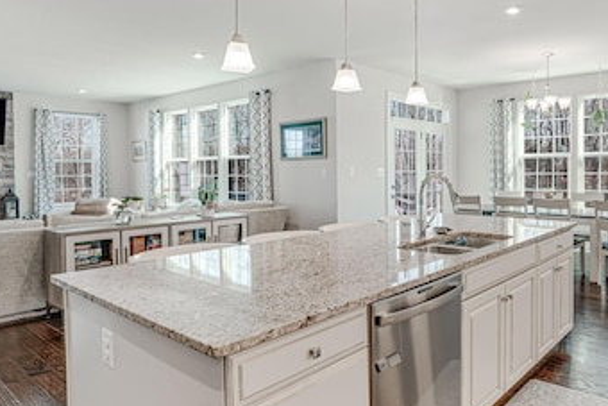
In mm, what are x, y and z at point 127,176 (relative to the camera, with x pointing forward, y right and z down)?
(10743, -3438, -589)

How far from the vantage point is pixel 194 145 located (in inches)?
350

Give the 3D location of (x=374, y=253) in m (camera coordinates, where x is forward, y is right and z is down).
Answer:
(2.31, 0.37, 0.25)

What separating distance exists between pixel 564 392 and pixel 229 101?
665cm

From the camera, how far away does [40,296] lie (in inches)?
194

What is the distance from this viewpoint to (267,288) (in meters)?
1.75

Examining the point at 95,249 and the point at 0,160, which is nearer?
the point at 95,249

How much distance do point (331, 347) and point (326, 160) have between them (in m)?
4.66

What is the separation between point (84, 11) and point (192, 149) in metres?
4.40

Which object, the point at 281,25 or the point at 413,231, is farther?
the point at 281,25

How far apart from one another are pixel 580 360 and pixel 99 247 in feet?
13.9

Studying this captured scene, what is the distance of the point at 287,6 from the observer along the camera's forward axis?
13.5 ft

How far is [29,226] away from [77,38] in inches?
81.2

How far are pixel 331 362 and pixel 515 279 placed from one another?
1389 millimetres

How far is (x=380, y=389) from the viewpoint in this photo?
1.65 m

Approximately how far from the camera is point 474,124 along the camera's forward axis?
7.65 metres

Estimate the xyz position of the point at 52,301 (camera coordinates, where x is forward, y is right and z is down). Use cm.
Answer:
(488, -214, 86)

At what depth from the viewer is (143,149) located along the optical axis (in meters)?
10.2

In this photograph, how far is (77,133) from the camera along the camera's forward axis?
10.3 metres

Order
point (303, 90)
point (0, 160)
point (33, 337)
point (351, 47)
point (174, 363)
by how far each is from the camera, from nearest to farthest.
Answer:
point (174, 363), point (33, 337), point (351, 47), point (303, 90), point (0, 160)

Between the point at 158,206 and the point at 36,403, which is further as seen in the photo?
the point at 158,206

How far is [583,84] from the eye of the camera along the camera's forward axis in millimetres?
6182

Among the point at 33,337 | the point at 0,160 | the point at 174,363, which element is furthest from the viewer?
the point at 0,160
